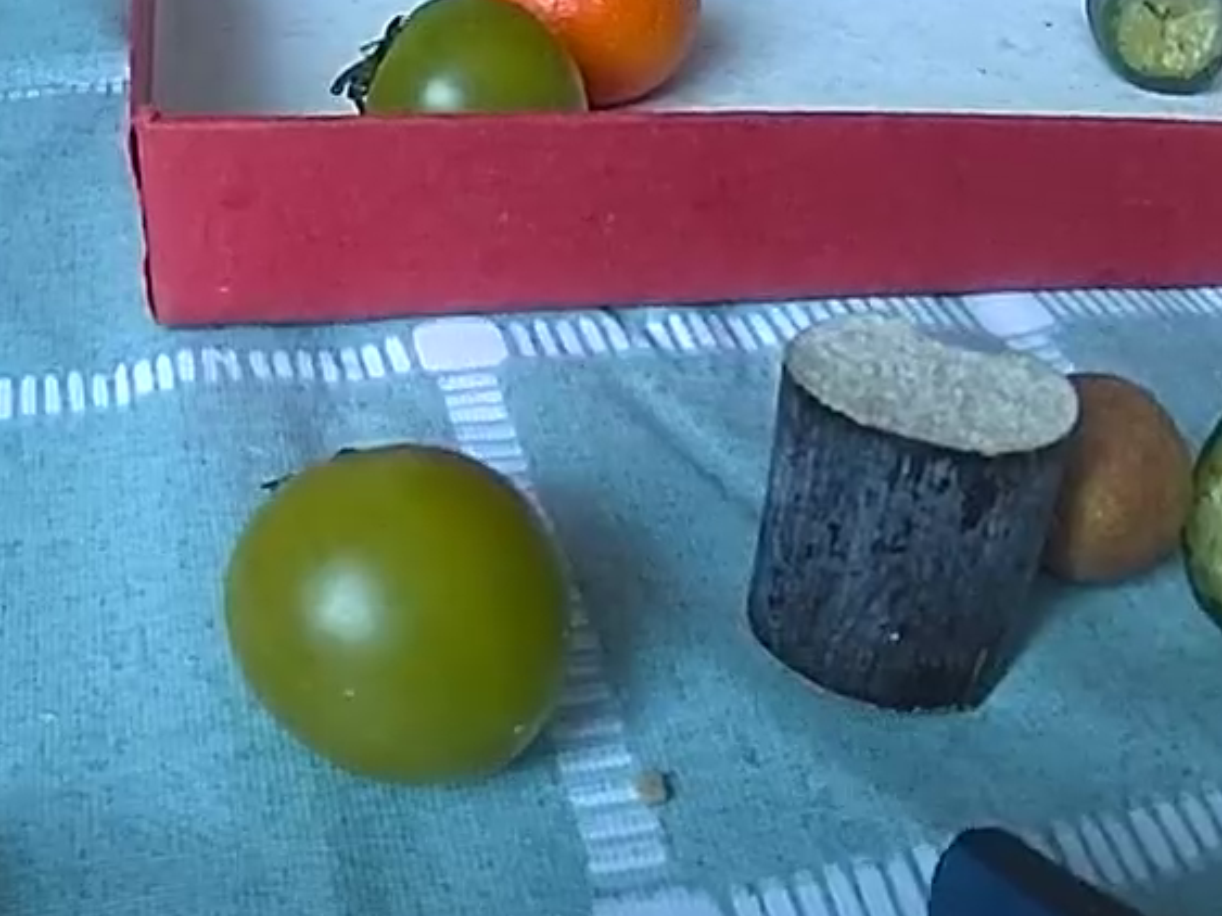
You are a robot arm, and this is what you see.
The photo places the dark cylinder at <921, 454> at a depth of 6.5 inches.
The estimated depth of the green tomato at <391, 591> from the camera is 6.1 inches.
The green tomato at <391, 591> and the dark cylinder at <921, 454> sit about 2.3 inches from each other.
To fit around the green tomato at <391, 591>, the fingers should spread 1.3 inches.
